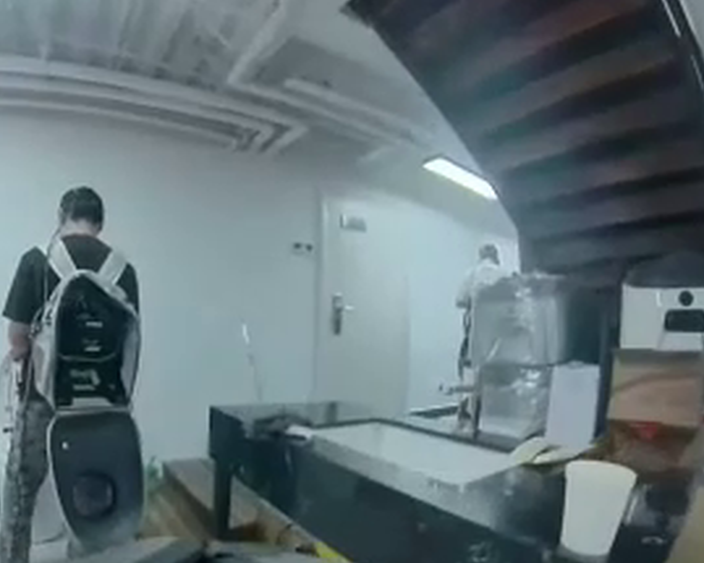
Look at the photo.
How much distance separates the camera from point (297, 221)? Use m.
Approx. 3.14 m.

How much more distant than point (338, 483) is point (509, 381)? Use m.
Approx. 1.27 m.

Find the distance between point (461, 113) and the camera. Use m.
Approx. 2.25 m.

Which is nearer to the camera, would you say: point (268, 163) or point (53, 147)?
Point (53, 147).

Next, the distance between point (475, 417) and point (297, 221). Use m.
Approx. 2.45 m.

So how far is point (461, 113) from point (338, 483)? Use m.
Approx. 2.16 m.

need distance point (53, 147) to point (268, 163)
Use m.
Approx. 1.57 m.

